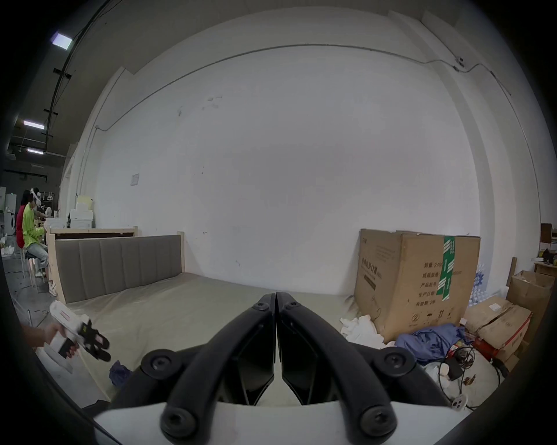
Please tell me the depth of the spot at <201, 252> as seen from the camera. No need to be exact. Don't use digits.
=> One thousand three hundred sixty-nine millimetres
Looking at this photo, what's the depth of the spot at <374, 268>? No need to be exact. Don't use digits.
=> Seven hundred forty-nine millimetres
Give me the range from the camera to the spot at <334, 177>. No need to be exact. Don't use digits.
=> One thousand one hundred forty-two millimetres
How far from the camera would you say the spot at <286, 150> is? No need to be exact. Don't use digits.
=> One thousand two hundred twenty-two millimetres
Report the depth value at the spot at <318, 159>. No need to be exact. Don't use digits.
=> One thousand one hundred sixty-eight millimetres
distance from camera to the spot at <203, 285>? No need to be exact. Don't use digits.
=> One thousand one hundred twenty-four millimetres
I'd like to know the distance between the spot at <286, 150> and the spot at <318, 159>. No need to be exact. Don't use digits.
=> Two hundred sixty-four millimetres
